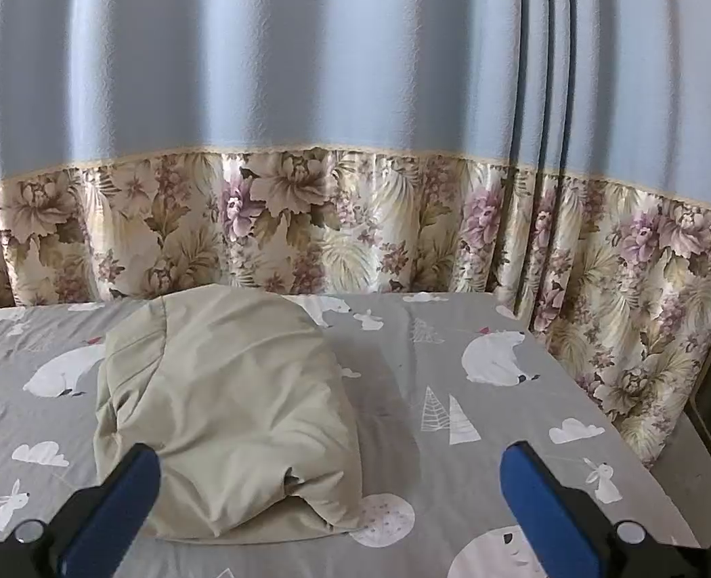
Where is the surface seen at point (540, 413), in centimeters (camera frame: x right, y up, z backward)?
(22.0, -14.2, -44.2)

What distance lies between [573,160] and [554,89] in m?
0.145

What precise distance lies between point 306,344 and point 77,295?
63.0 cm

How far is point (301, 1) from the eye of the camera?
22.44 inches

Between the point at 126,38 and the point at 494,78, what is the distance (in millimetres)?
612

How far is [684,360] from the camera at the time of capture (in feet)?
2.415

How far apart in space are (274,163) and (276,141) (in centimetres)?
3.9

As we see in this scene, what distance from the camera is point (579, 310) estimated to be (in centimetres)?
86.9

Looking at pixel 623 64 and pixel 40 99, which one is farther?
pixel 623 64

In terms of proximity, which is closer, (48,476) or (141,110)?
(48,476)

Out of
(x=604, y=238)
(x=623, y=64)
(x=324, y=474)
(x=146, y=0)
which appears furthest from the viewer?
(x=604, y=238)

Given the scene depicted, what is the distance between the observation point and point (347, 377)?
0.497 metres

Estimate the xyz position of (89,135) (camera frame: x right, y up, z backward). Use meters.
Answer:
(-0.424, 0.260, -0.542)

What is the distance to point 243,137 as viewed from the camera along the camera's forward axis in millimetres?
634

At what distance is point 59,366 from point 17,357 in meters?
0.099

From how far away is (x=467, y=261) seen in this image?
755 millimetres

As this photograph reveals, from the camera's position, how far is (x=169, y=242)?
71.7cm

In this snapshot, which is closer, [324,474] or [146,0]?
[324,474]

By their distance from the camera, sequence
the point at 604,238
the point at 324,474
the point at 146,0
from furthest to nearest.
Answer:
1. the point at 604,238
2. the point at 146,0
3. the point at 324,474

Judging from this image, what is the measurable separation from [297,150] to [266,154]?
6.3 cm

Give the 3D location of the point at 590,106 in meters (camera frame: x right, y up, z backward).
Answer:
(0.457, 0.359, -0.658)

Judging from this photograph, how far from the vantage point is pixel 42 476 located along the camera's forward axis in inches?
11.57

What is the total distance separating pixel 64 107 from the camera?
1.842ft
